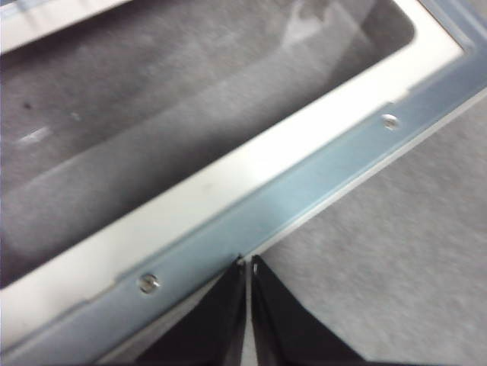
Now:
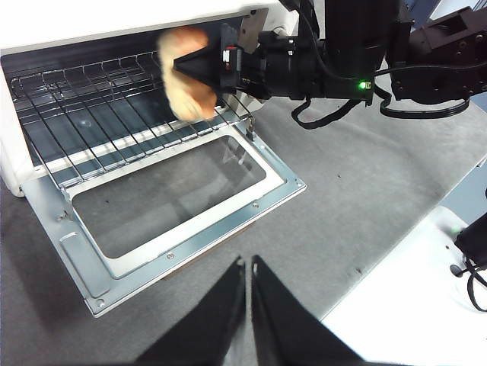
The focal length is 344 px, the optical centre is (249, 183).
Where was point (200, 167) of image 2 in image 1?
[245, 18]
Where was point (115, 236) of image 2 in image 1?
[42, 196]
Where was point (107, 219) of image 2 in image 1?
[25, 151]
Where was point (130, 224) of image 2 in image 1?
[79, 164]
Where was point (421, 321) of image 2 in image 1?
out of view
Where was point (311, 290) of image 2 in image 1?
out of view
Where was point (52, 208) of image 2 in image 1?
out of view
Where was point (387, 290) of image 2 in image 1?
out of view
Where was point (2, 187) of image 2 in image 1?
out of view
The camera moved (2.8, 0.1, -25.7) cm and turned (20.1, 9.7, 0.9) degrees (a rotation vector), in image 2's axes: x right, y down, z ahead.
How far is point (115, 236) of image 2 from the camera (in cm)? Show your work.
Same point in image 1: (42, 196)
Lens distortion: small
Without the rotation = (42, 196) rotated by (-20.1, -9.7, -0.9) degrees = (-71, 340)
Parallax in x = -71 - 115 = -186 px
Pixels from centre = -71 - 249 = -320 px
Depth = (focal length · move right - pixels from centre · move ahead) / parallax = (344 · 2.8 - (-320) · (-25.7)) / (-186) = (963.2 - 8224) / (-186) = -7260.8 / (-186) = 39.0 cm
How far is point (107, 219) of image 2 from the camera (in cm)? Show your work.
Same point in image 1: (25, 151)
Lens distortion: small
Without the rotation = (25, 151) rotated by (-20.1, -9.7, -0.9) degrees = (-79, 283)
Parallax in x = -79 - 107 = -186 px
Pixels from centre = -79 - 249 = -328 px
Depth = (focal length · move right - pixels from centre · move ahead) / parallax = (344 · 2.8 - (-328) · (-25.7)) / (-186) = (963.2 - 8429.6) / (-186) = -7466.4 / (-186) = 40.1 cm
